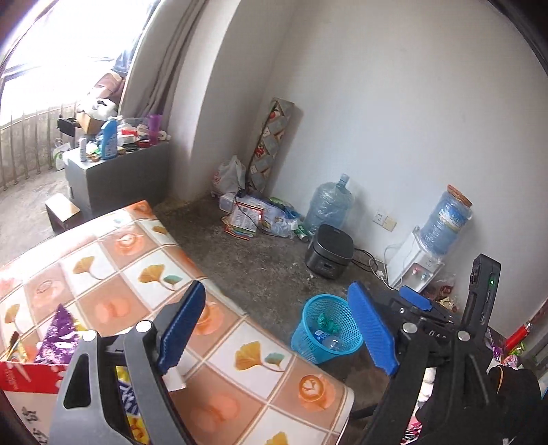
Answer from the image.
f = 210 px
1. Tell me how far into the scene the bottle at column 331, row 342 sits, measured from the camera.
70.1 centimetres.
2. Tell me how far into the scene pixel column 146, row 143 sits, measured from the camera.
88.9 centimetres.
3. Tell me how far into the scene the patterned table at column 219, row 383 sits, measured from the camera.
20.3 centimetres.
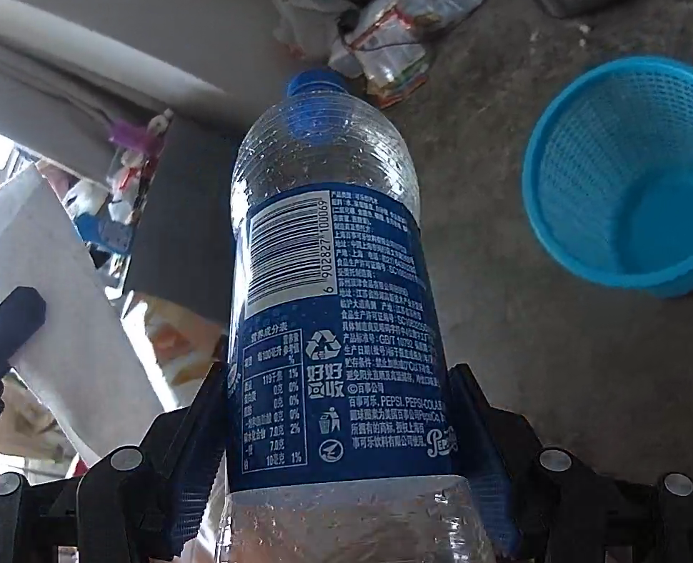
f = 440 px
4. Tell me how far into the scene the empty Pepsi bottle at column 333, row 312 sits, measured from the camera.
9.4 centimetres.
5. Tell me how far into the scene the basket at column 641, row 175 sits, measured from the camera.
50.7 centimetres.
6. Tell me how far into the scene pixel column 377, row 85 sits, measured from the camera.
108.1 centimetres.
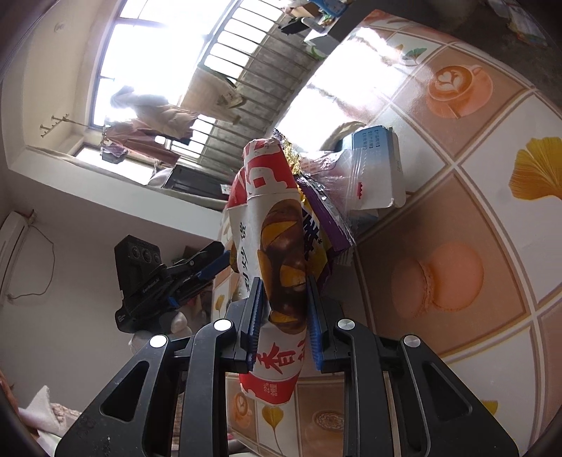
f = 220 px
7. Tell me how far into the scene the red-and-white paper bag at column 278, row 260 sits, measured from the camera.
10.2 centimetres.
8. Tell me how far into the scene pixel column 439, row 233 sits, measured from the camera.
11.7 centimetres.
9. Tell me how far into the scene pixel column 285, row 271 sits, measured from the camera.
10.3 centimetres.
